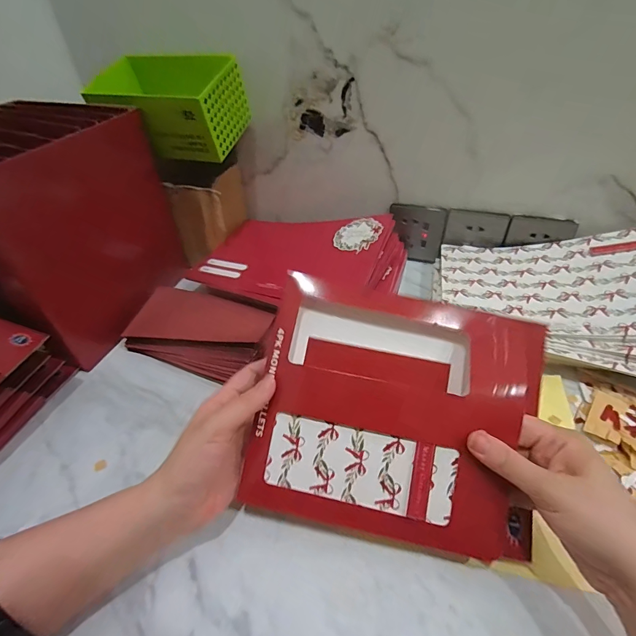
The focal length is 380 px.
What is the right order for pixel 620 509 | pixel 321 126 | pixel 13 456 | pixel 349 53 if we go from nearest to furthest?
pixel 620 509
pixel 13 456
pixel 349 53
pixel 321 126

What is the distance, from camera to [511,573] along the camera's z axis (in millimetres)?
297

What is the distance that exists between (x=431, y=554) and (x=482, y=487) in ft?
0.258

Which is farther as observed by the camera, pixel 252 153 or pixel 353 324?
pixel 252 153

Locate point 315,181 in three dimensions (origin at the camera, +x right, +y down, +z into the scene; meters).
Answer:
(-0.003, -0.215, 0.591)

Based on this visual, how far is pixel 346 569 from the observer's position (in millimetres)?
298

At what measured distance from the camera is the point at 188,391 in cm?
42.5

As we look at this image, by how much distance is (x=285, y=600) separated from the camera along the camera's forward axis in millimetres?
287

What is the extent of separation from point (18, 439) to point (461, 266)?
571 millimetres

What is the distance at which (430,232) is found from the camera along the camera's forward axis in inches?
22.98

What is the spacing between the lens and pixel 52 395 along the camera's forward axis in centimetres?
43.4

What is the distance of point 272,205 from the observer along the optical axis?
629 mm

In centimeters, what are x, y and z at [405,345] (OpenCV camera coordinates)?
(8.0, 2.5, 34.2)

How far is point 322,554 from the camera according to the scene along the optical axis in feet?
1.011

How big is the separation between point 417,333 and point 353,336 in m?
0.059

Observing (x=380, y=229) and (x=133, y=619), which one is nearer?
(x=133, y=619)

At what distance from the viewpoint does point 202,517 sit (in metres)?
0.291

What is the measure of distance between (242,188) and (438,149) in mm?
314

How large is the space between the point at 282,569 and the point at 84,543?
0.147 metres

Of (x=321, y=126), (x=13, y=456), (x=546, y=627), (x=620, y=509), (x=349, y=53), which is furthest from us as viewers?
(x=321, y=126)

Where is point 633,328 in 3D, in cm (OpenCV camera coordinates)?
(34.1, 1.2, 40.6)

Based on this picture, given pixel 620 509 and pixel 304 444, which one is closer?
pixel 620 509

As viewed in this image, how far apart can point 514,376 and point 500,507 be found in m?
0.100
